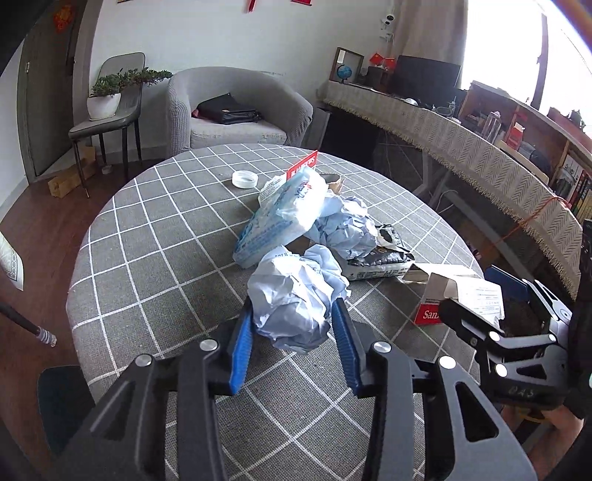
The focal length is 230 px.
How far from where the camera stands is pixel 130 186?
0.214 m

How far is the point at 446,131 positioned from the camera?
26.29 inches

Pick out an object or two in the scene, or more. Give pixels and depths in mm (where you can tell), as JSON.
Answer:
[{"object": "white lid", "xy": [244, 180], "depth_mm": 265}, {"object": "grey armchair", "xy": [237, 134], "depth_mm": 923}, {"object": "long cloth-covered desk", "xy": [463, 141], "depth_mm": 607}, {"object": "crumpled pale blue paper ball", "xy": [296, 296], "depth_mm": 100}, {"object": "grey checked cloth", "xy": [155, 266], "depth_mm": 150}, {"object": "plant", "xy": [107, 107]}]

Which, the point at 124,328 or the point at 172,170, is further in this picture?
the point at 172,170

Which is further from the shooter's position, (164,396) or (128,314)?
(128,314)

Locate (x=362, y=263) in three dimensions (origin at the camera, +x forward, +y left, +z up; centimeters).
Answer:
(17.1, -5.3, -1.4)

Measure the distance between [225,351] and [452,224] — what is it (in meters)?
1.238

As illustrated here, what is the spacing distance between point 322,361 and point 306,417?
1.49 inches

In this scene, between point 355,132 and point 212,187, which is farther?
point 355,132

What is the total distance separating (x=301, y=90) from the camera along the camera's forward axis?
1392mm

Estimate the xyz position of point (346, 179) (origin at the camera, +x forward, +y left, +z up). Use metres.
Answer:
(0.343, -0.082, 0.104)

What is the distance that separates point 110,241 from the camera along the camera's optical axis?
15.2cm

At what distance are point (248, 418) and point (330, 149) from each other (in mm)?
1648

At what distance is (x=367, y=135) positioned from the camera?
1.509m

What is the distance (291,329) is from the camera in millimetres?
100

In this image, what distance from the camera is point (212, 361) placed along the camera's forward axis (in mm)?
69

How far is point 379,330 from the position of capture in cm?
15.2

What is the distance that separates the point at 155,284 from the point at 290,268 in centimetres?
10.4
